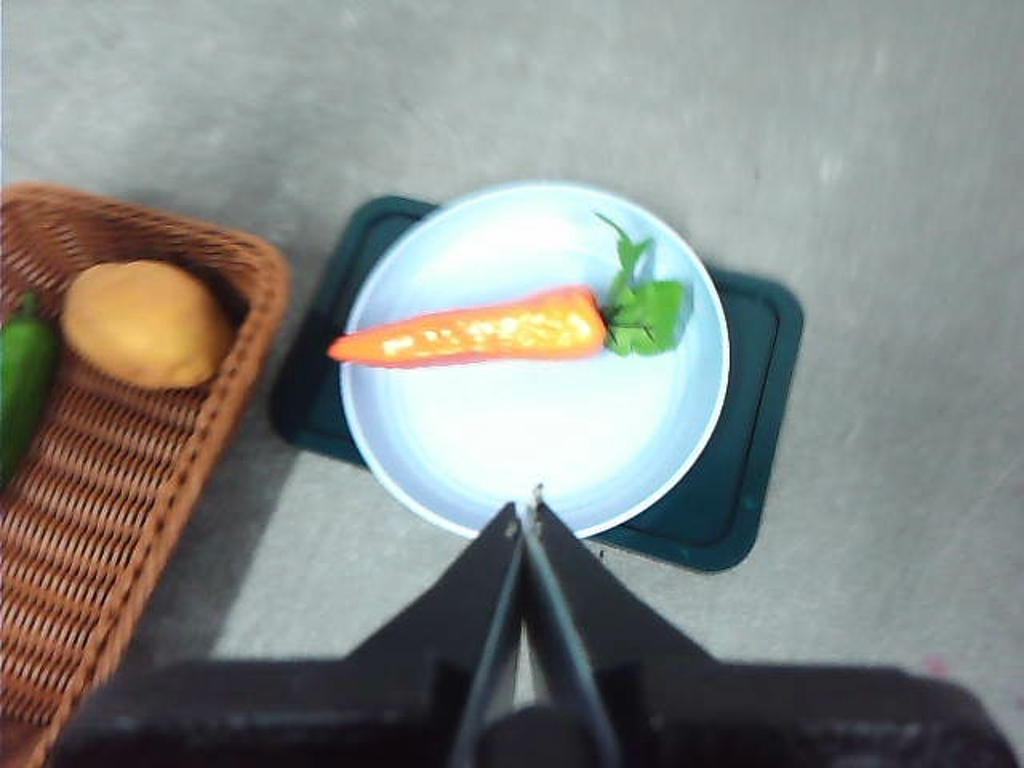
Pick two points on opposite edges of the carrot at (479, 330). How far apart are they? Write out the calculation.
Real size ≈ 13.6 cm
Endpoints: (332, 344), (601, 319)
Size in pixels = √((601 − 332)² + (344 − 319)²) = 270 px
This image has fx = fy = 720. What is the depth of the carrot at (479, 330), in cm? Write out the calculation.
Distance = focal length × real size ÷ size in pixels = 720 × 13.6 ÷ 270 = 36.3 cm
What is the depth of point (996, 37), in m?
0.453
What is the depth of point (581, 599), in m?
0.093
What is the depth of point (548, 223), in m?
0.406
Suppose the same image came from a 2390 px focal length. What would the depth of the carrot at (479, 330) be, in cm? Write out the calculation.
Distance = focal length × real size ÷ size in pixels = 2390 × 13.6 ÷ 270 = 120.4 cm
